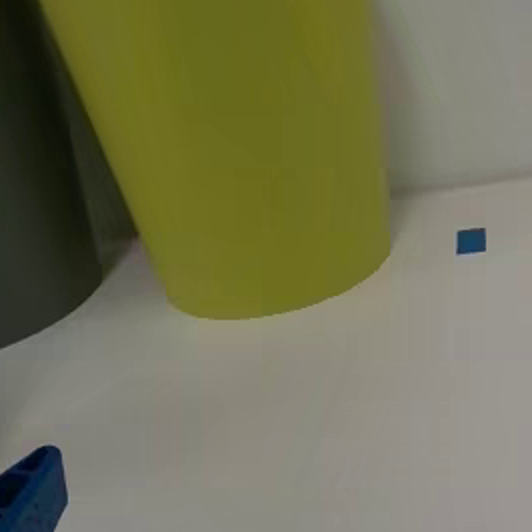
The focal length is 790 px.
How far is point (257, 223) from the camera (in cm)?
44.5
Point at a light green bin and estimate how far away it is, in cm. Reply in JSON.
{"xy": [241, 105], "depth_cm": 41.5}
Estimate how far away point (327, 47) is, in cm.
42.5
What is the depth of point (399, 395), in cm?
37.0
